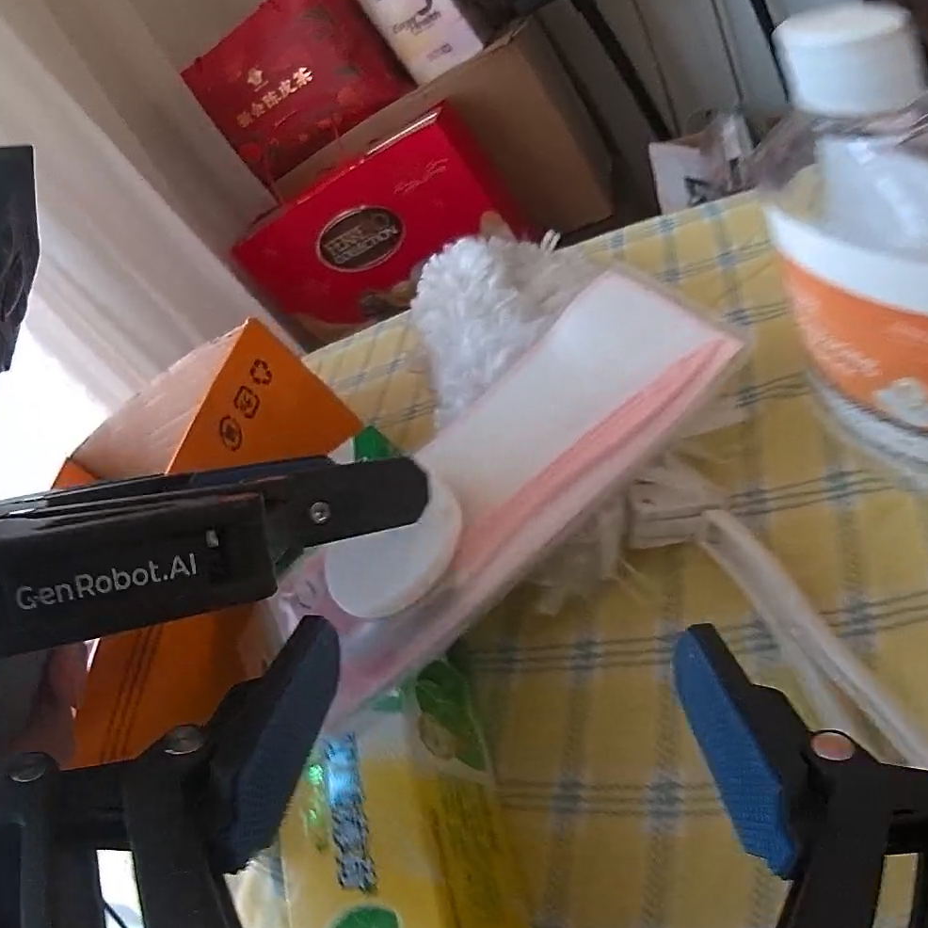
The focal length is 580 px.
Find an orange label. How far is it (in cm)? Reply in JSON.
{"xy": [898, 363], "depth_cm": 11.2}
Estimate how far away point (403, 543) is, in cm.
15.3
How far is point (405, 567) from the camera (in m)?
0.149
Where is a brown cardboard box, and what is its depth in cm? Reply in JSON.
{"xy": [517, 100], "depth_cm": 55.5}
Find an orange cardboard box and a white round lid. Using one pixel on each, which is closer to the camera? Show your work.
Orange cardboard box: at (239, 402), depth ≈ 24.2 cm
White round lid: at (365, 563), depth ≈ 15.5 cm
Depths: 15.5 < 24.2
Closer to the camera: white round lid
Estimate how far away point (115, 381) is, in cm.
43.8
